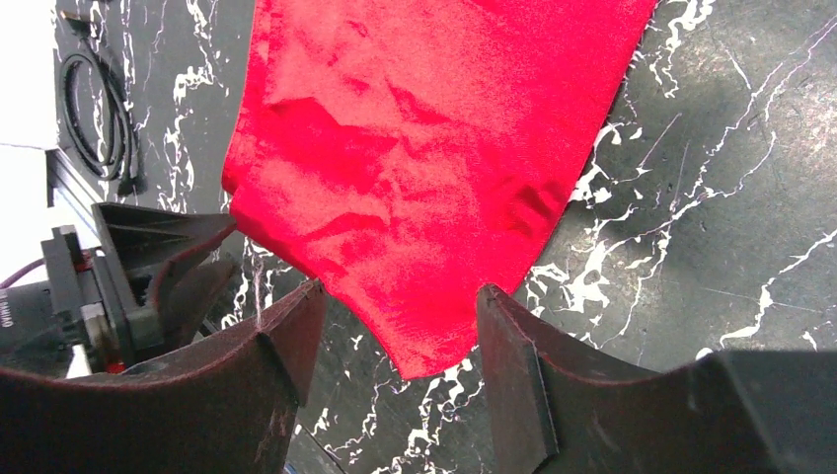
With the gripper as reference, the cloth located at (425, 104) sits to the right.
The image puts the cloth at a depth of 24 centimeters.
